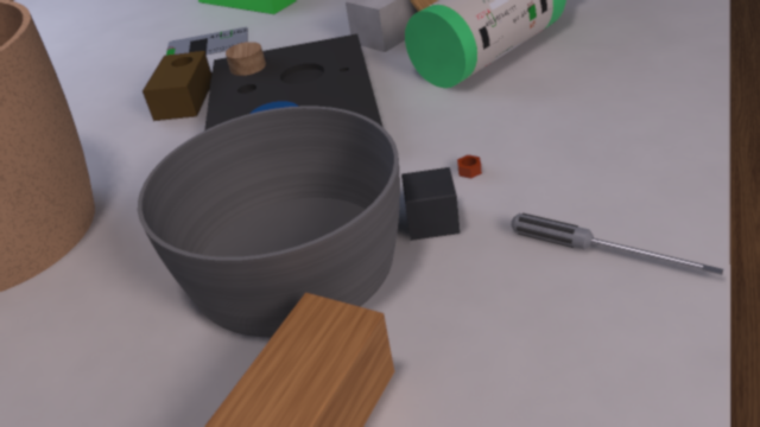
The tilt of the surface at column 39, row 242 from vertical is 10 degrees.
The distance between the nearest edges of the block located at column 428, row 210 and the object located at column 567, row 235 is 3.2 cm.
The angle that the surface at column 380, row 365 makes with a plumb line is 0 degrees.
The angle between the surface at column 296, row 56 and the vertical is 90 degrees.
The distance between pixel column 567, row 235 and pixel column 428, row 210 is 8.4 cm.
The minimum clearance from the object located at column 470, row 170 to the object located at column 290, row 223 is 6.5 cm.
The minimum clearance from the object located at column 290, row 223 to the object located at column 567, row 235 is 7.0 cm.
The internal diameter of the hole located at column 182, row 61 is 2.0 cm.
